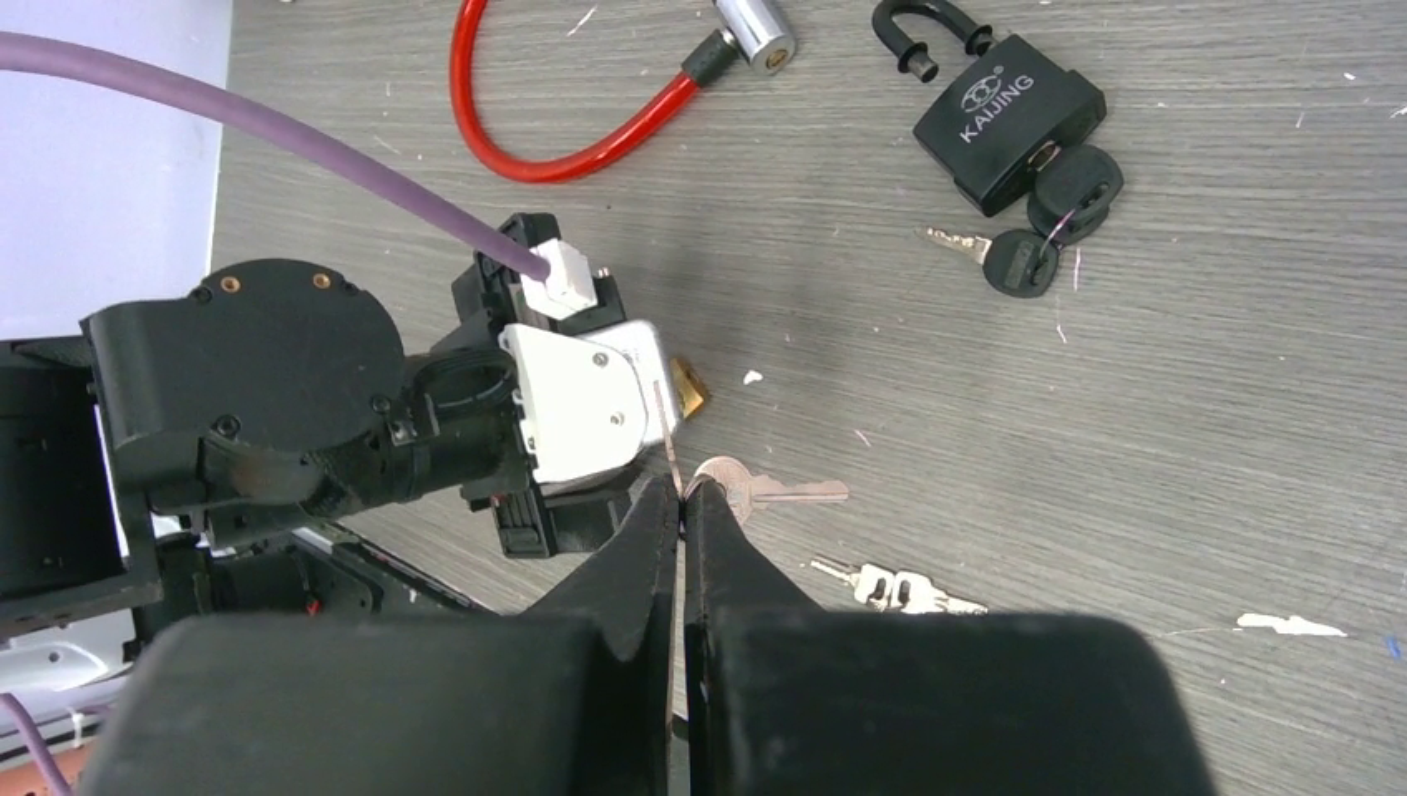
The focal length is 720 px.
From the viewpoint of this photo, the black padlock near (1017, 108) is 27.2 centimetres away.
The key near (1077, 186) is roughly 2.9 centimetres across.
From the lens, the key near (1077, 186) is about 26.6 centimetres away.
